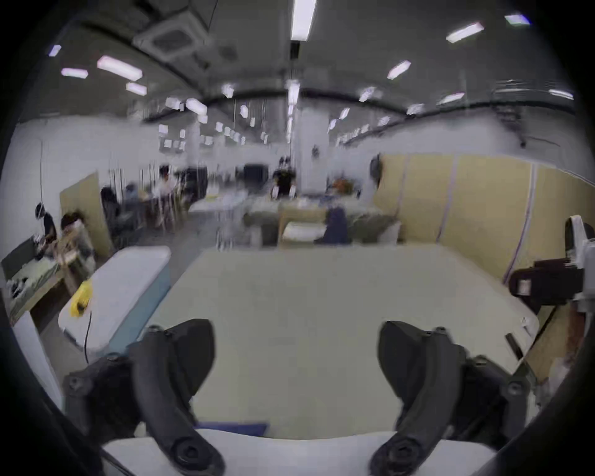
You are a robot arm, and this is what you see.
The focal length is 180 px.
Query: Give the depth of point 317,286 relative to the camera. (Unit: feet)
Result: About 2.6 ft.
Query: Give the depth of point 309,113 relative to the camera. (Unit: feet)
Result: About 18.2 ft.
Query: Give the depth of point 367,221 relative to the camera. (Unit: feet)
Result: About 7.2 ft.
